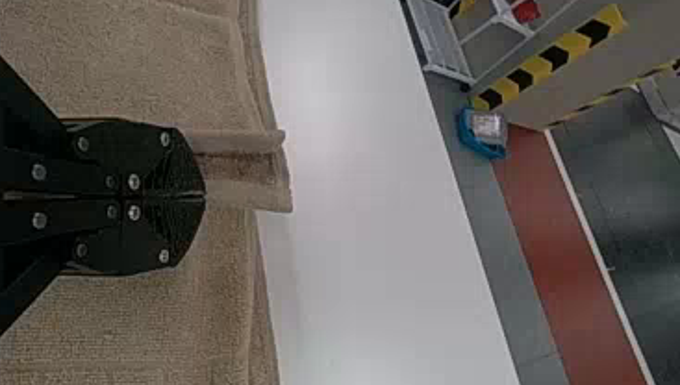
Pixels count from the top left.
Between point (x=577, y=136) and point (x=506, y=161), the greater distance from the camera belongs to point (x=577, y=136).
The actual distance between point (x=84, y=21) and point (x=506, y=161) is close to 2422 millimeters.
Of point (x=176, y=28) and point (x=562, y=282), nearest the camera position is point (x=176, y=28).
